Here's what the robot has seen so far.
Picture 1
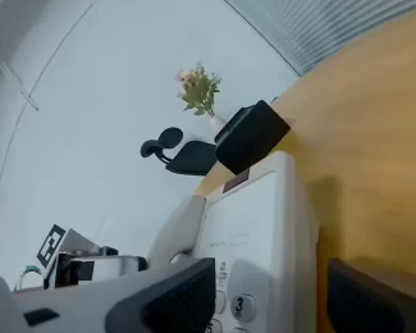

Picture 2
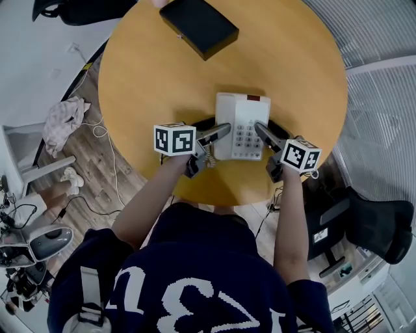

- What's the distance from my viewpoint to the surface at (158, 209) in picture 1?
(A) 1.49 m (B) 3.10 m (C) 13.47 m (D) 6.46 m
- (A) 1.49 m
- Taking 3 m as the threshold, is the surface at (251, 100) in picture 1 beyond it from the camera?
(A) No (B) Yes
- (A) No
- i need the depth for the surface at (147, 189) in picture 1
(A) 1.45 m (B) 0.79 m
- (A) 1.45 m
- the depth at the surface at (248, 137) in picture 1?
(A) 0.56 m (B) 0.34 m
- (B) 0.34 m
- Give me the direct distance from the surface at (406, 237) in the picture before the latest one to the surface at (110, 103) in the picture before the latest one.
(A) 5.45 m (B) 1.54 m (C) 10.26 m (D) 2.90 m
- (B) 1.54 m
